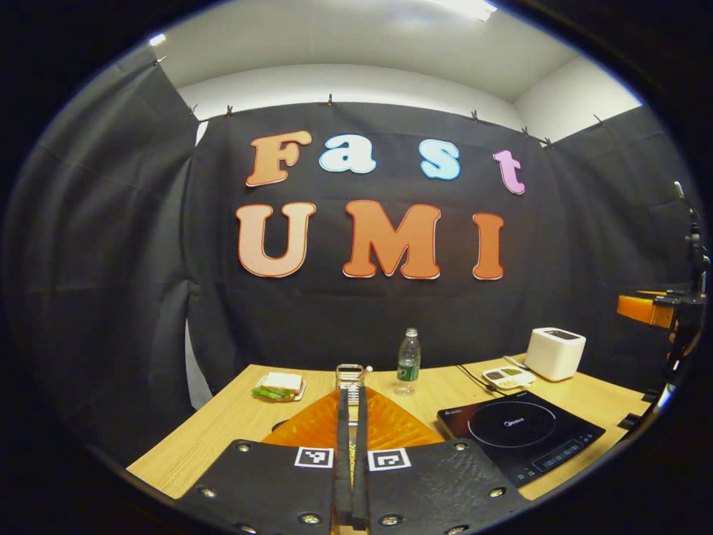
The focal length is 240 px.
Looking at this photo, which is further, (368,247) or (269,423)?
(368,247)

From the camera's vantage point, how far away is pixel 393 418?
0.097 metres

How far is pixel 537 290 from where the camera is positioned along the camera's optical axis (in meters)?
0.877

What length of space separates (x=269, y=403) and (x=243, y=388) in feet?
0.350

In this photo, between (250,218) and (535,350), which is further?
(250,218)

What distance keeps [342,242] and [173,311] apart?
0.708 meters

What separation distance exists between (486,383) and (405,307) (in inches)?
17.03

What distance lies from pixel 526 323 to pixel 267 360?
3.854 feet

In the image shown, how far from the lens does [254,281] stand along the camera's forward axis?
33.58 inches

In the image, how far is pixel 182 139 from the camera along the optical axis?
704mm

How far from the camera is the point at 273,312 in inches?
33.80

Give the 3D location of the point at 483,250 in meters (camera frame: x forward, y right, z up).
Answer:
(0.873, 0.518, 0.083)

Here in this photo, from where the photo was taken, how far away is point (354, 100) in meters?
0.879

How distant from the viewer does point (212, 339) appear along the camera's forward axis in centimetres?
78.9

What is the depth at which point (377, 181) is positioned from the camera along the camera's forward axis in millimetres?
868

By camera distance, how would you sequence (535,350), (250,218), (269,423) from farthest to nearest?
(250,218)
(535,350)
(269,423)

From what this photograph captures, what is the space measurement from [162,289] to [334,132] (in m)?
0.980

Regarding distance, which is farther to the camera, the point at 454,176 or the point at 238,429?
the point at 454,176

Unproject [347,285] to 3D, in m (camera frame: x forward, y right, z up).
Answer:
(0.866, -0.031, -0.076)

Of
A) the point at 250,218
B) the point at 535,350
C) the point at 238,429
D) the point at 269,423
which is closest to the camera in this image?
the point at 238,429

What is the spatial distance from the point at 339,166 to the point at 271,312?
70.2 cm

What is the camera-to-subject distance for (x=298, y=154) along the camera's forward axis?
2.777 ft

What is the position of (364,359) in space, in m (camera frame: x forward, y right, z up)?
(0.866, 0.032, -0.406)
